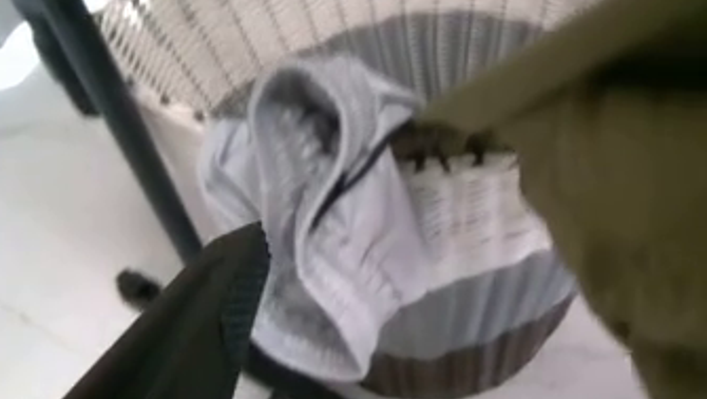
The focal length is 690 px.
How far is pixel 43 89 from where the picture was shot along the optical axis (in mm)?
1138

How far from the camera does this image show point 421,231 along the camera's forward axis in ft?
1.415

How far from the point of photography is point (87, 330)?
895 mm

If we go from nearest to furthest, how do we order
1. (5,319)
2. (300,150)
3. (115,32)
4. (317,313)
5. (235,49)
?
(300,150) < (317,313) < (115,32) < (235,49) < (5,319)

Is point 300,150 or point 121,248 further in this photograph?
point 121,248

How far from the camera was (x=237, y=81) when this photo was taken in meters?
0.716

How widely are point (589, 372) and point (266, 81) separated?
0.610m

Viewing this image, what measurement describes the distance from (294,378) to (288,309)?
37.2 cm

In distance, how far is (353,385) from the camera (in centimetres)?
81.3

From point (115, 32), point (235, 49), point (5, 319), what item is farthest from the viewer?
point (5, 319)

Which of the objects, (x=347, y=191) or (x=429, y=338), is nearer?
(x=347, y=191)

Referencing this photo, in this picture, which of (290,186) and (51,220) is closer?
(290,186)

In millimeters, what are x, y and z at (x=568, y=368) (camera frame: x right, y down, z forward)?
(265, 209, 809)

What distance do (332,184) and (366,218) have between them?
34 mm

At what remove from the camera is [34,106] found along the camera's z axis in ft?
3.676

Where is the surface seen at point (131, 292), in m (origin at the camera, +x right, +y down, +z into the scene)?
(-0.265, 0.116, 0.889)

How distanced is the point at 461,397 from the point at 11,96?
80.7 cm

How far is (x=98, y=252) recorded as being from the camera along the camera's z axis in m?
0.963

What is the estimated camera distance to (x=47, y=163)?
1055 millimetres

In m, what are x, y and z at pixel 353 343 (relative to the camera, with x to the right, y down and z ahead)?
(0.001, 0.092, 0.440)

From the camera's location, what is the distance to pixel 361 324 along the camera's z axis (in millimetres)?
437

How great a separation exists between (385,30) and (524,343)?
0.369 m

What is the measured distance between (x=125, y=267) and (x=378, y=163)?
635 millimetres
